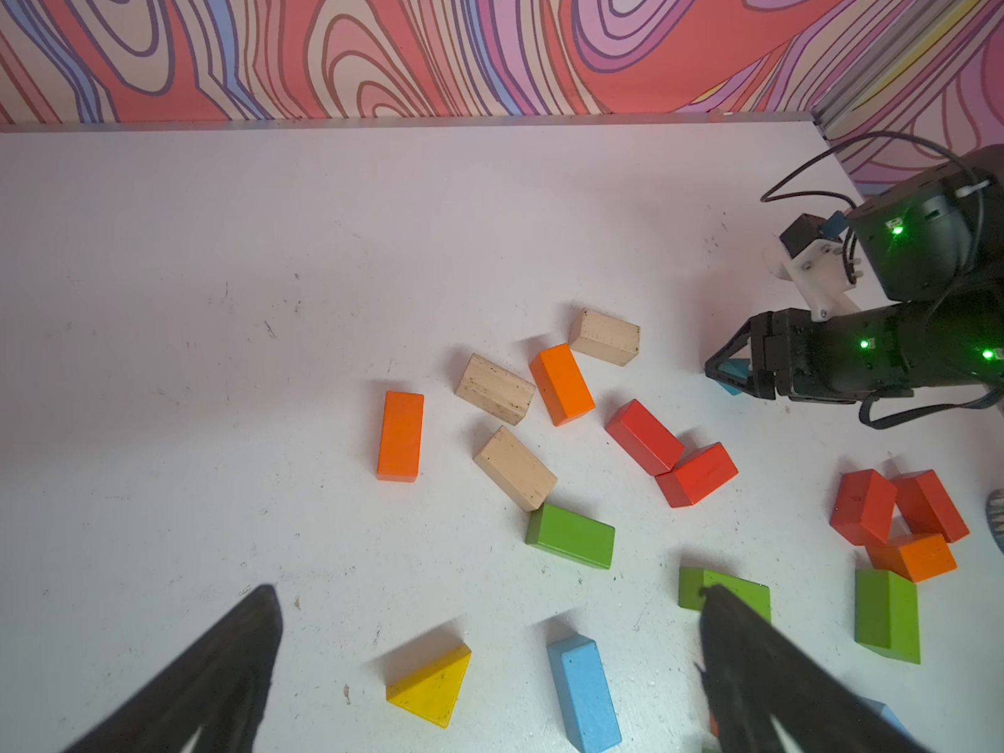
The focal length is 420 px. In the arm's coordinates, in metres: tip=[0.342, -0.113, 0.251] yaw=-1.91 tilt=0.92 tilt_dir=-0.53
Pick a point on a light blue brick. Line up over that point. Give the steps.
Light blue brick: at (584, 696)
Where the gripper would land: (406, 587)
Gap right in the image ≈ 0.120 m
Gap up in the image ≈ -0.063 m
Image right, in the arm's axes = (cos(yaw), sin(yaw)) = (cos(-1.91), sin(-1.91)) = (-0.333, -0.943)
Image up, in the arm's axes = (-sin(yaw), cos(yaw)) = (0.943, -0.333)
Move = gap right × image right + gap up × image up = 0.120 × (-0.333, -0.943) + (-0.063) × (0.943, -0.333) = (-0.099, -0.092) m
New position = tip + move = (0.342, -0.113) + (-0.099, -0.092) = (0.243, -0.205) m
Length of the move = √((-0.099)² + (-0.092)²) = 0.135 m
Lined up before moving (within 0.02 m)? 0.135 ≥ 0.02, so no
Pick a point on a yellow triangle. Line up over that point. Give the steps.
Yellow triangle: at (425, 691)
Where the gripper would land: (406, 587)
Gap right in the image ≈ 0.014 m
Gap up in the image ≈ -0.055 m
Image right, in the arm's axes = (cos(yaw), sin(yaw)) = (cos(-1.91), sin(-1.91)) = (-0.333, -0.943)
Image up, in the arm's axes = (-sin(yaw), cos(yaw)) = (0.943, -0.333)
Move = gap right × image right + gap up × image up = 0.014 × (-0.333, -0.943) + (-0.055) × (0.943, -0.333) = (-0.057, 0.005) m
New position = tip + move = (0.342, -0.113) + (-0.057, 0.005) = (0.285, -0.108) m
Length of the move = √((-0.057)² + 0.005²) = 0.057 m
Lined up before moving (within 0.02 m)? 0.057 ≥ 0.02, so no
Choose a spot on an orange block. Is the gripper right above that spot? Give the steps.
Orange block: at (555, 367)
Where the gripper would land: (406, 587)
Gap right in the image ≈ 0.114 m
Gap up in the image ≈ 0.161 m
Image right, in the arm's axes = (cos(yaw), sin(yaw)) = (cos(-1.91), sin(-1.91)) = (-0.333, -0.943)
Image up, in the arm's axes = (-sin(yaw), cos(yaw)) = (0.943, -0.333)
Move = gap right × image right + gap up × image up = 0.114 × (-0.333, -0.943) + 0.161 × (0.943, -0.333) = (0.114, -0.161) m
New position = tip + move = (0.342, -0.113) + (0.114, -0.161) = (0.456, -0.274) m
Length of the move = √(0.114² + (-0.161)²) = 0.197 m
Lined up (within 0.02 m)? 0.197 ≥ 0.02, so no
